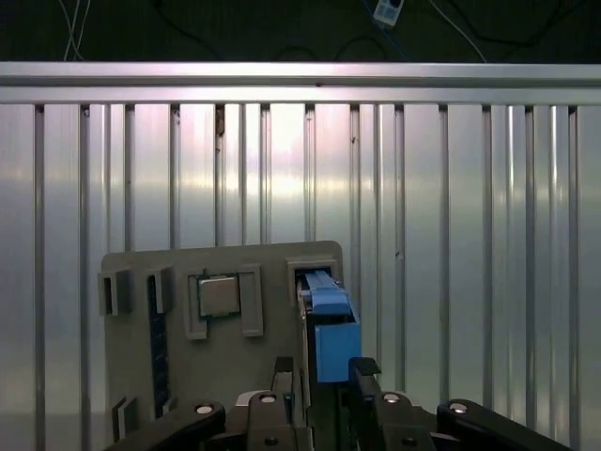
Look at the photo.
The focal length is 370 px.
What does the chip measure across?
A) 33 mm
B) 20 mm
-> A
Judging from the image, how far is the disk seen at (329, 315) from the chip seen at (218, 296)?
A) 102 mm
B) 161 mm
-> B
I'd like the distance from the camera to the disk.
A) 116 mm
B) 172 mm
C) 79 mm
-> B
